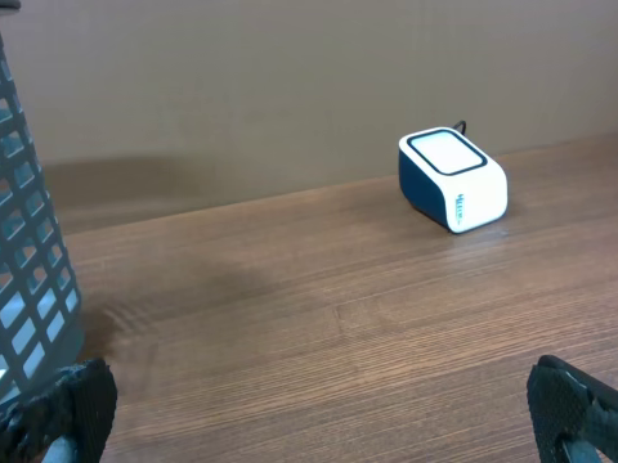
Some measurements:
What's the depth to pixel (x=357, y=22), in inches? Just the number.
21.3
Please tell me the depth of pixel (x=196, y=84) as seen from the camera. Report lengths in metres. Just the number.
0.550
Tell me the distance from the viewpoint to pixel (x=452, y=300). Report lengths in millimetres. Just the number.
375
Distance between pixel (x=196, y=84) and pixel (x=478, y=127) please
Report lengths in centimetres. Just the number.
42.2
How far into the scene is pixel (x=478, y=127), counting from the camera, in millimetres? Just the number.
641
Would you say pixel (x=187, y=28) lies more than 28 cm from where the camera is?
yes
